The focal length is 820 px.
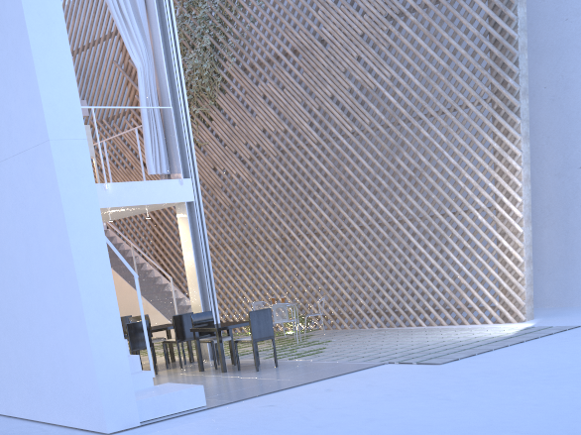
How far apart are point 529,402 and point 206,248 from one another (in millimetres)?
3735

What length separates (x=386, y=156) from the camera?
7.79 meters

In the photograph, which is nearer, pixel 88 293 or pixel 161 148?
pixel 88 293

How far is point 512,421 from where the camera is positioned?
10.9ft

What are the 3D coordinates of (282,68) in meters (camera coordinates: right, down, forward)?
(-0.08, -1.25, 8.51)

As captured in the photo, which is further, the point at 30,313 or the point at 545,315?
the point at 545,315

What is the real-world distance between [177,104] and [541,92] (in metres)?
3.15

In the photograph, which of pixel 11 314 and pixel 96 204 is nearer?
pixel 96 204

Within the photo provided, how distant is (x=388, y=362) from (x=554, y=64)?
3.50 metres

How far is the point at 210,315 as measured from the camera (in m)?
6.44

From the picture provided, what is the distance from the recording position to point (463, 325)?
718 cm

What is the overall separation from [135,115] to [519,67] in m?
4.63

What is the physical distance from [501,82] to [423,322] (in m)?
1.93

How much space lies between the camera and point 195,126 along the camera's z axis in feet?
30.8

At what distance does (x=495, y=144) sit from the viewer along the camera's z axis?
6.99 metres

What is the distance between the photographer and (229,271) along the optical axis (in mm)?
9296

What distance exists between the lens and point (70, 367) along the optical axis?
4326 millimetres

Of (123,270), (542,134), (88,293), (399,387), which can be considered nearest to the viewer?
(88,293)

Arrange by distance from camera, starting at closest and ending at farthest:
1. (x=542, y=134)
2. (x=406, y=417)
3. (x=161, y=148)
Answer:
(x=406, y=417) → (x=161, y=148) → (x=542, y=134)

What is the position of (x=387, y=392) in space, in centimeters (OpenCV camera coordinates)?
(52, 89, 435)

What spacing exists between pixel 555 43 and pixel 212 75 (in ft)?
10.7

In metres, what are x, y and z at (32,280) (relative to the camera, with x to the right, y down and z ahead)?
(-1.37, 0.32, 4.54)

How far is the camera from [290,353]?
6.64m
